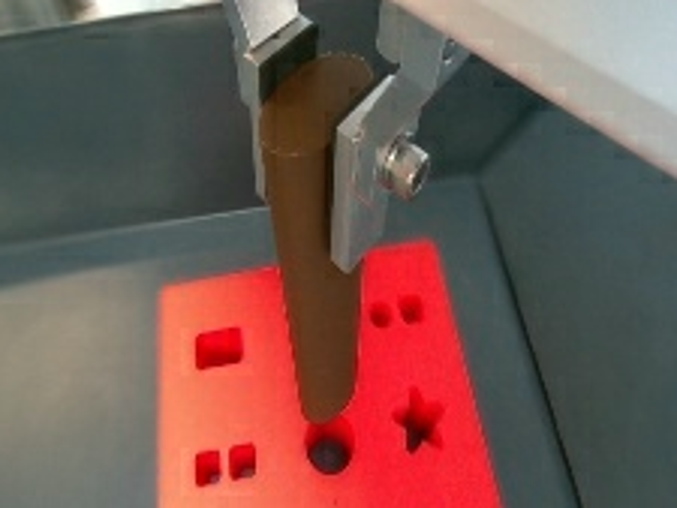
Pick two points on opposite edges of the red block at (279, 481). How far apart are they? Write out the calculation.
Actual span ≈ 23.0 cm
Edge pixels: (157, 502), (486, 446)
Span in pixels = sqrt((486 - 157)^2 + (502 - 446)^2) = 334 px
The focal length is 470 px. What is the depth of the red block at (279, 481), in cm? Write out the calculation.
Depth = focal length * actual span / span in pixels = 470 * 23.0 / 334 = 32.4 cm
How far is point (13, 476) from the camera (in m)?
0.380
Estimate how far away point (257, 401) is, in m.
0.347
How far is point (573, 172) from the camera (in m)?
0.393
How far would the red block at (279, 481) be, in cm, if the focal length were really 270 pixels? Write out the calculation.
Depth = focal length * actual span / span in pixels = 270 * 23.0 / 334 = 18.6 cm
